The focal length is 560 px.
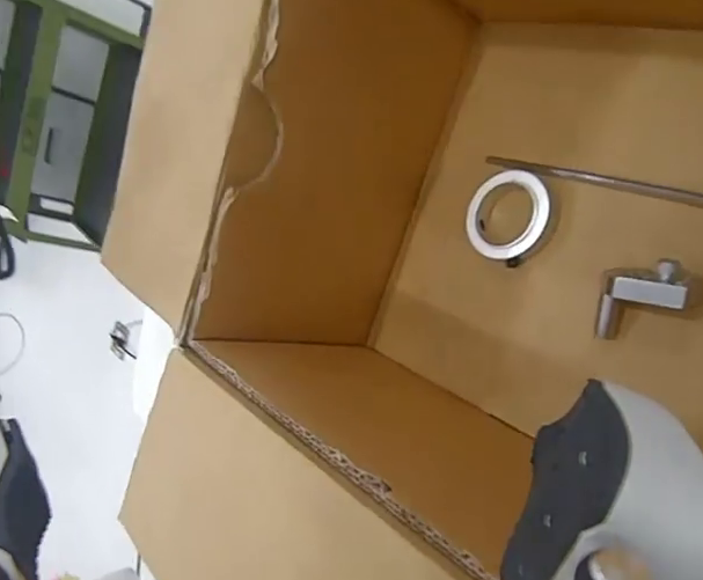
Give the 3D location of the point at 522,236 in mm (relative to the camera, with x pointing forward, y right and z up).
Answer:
(328, 95, 30)

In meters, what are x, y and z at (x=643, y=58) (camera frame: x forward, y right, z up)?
(0.308, 0.147, 0.118)

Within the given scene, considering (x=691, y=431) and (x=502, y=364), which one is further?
(x=502, y=364)

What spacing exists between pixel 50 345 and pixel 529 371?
242.2cm

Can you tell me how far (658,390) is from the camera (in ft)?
0.929

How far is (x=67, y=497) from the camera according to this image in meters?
2.045

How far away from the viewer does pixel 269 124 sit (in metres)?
0.306

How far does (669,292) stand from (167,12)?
0.310m

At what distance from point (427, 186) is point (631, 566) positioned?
13.42 inches

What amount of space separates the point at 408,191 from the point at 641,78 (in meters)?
0.145

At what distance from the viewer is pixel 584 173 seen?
1.055 ft

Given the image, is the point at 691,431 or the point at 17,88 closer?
the point at 691,431

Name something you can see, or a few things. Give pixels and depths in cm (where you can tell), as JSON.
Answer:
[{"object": "bracket", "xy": [645, 295], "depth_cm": 27.1}, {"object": "ring", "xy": [509, 217]}]

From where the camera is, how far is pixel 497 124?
1.186 feet

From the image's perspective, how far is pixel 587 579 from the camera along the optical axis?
6.9cm

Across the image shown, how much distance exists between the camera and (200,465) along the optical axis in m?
0.270

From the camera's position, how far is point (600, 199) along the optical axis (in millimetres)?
315

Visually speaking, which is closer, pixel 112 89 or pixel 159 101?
pixel 159 101
